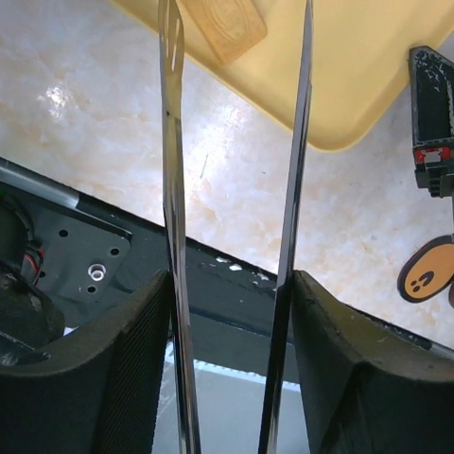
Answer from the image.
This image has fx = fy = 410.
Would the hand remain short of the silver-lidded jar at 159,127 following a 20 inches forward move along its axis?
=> I'd need a view that shows the silver-lidded jar, and this one doesn't.
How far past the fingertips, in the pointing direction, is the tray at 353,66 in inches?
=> 7.7 inches forward.
